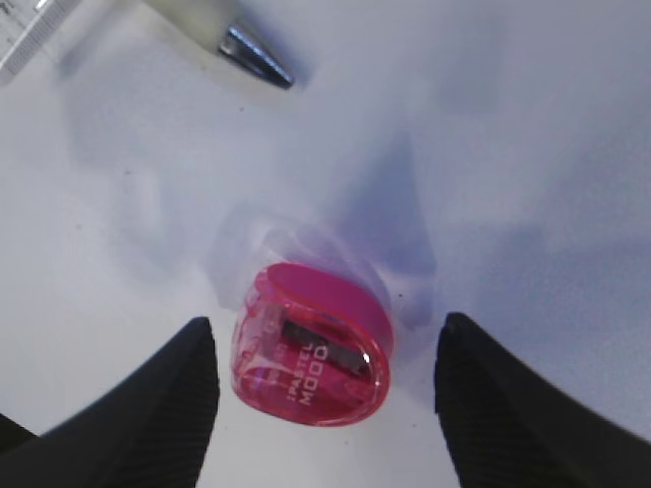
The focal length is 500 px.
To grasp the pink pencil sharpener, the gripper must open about 40 mm.
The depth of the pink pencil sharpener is 120 mm.
